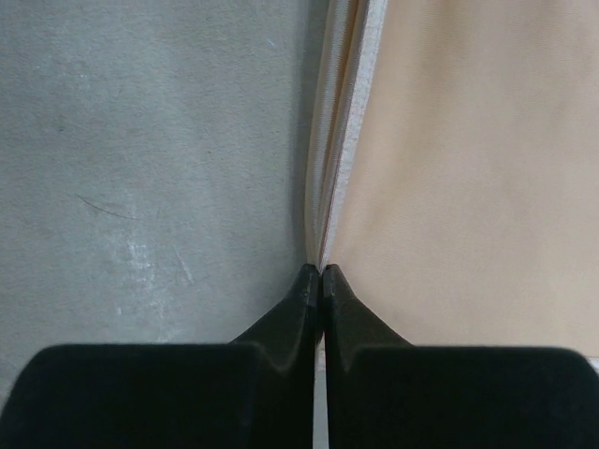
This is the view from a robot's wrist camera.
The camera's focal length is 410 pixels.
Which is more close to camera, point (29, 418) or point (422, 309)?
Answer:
point (29, 418)
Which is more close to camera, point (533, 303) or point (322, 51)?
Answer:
point (322, 51)
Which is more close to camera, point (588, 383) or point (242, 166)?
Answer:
point (588, 383)
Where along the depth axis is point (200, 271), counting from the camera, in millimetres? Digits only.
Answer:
154
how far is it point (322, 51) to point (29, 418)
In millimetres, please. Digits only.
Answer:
138
